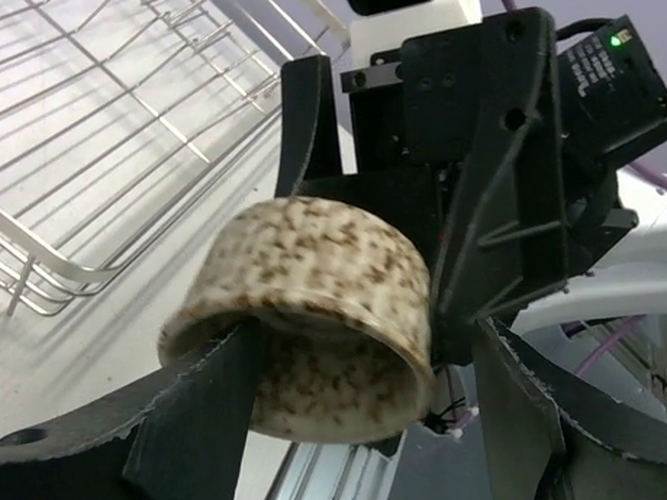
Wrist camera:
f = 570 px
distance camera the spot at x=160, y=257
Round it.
45 cm
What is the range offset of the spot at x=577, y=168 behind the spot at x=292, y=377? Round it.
10 cm
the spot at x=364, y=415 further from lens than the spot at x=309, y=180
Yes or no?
no
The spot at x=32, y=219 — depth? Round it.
40 cm
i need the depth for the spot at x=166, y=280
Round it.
44 cm
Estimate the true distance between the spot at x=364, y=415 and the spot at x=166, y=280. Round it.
30 cm
